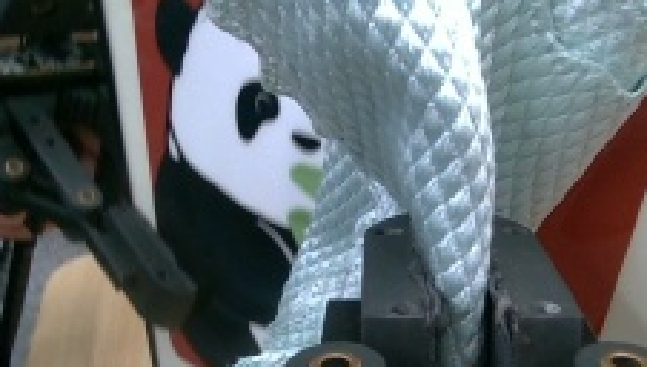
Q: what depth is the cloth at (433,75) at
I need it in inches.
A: 3
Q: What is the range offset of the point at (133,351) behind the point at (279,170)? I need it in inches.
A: 11
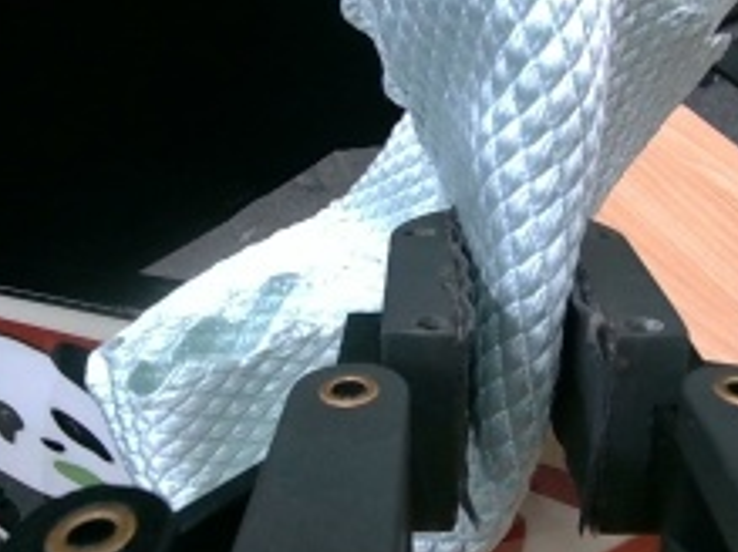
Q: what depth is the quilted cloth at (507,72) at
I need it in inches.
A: 3
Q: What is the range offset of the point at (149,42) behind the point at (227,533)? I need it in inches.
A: 42
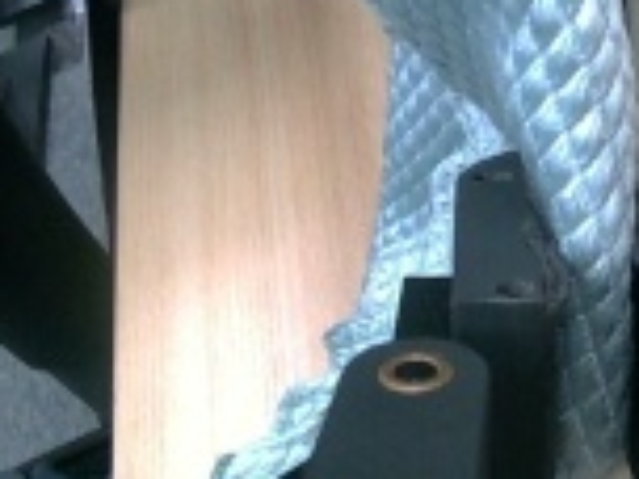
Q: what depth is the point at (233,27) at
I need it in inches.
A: 12
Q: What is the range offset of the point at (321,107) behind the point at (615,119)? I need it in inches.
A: 7
